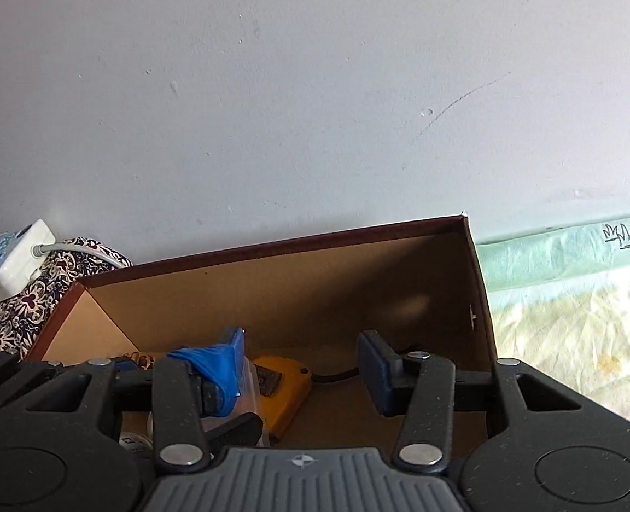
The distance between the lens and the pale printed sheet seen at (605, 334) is 9.8 inches.
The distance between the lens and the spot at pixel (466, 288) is 10.0 inches.
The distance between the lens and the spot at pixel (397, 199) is 11.8 inches.
